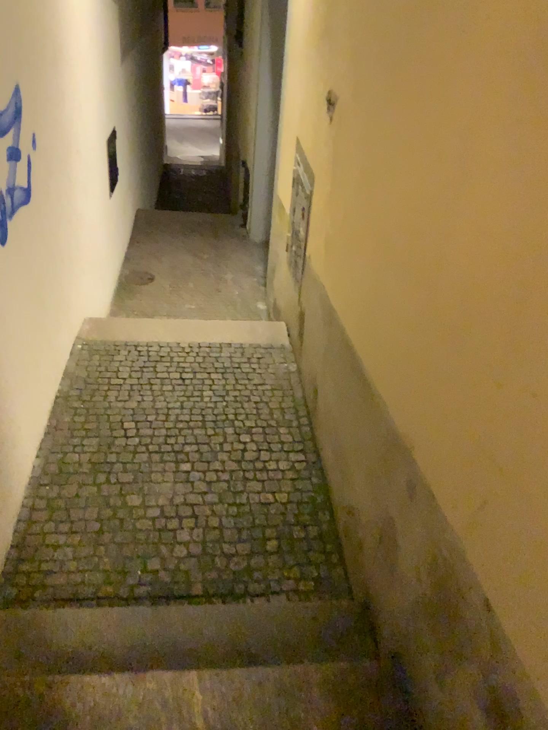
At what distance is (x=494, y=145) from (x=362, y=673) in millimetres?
1418

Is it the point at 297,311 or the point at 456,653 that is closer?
the point at 456,653

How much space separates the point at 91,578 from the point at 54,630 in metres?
0.35

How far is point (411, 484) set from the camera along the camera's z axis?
1.69 m

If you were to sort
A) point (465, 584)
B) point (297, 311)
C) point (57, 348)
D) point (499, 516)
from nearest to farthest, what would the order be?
point (499, 516) → point (465, 584) → point (57, 348) → point (297, 311)

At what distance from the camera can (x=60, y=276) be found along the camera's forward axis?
3.24 meters

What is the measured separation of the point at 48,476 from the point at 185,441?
665 mm

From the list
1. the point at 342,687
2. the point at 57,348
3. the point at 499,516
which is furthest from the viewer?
the point at 57,348

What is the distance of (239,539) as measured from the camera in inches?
98.3

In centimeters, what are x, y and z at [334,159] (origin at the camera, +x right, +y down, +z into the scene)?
(27, -89, 270)

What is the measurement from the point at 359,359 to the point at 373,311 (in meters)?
0.23

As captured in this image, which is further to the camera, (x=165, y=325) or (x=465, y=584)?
(x=165, y=325)

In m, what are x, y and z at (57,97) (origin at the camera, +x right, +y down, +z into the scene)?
(-1.13, -1.36, 3.15)

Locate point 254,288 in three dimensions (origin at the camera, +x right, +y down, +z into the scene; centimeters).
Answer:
(-15, -56, 491)

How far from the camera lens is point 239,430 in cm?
315

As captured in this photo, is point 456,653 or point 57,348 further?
point 57,348

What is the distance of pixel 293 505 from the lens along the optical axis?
270 centimetres

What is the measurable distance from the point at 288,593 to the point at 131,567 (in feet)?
2.04

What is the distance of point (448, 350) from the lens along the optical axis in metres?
1.44

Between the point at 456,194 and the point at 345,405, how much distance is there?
3.85 feet

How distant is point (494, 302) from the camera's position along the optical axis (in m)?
1.21

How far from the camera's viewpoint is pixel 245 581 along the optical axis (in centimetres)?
223

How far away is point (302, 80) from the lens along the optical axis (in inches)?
151
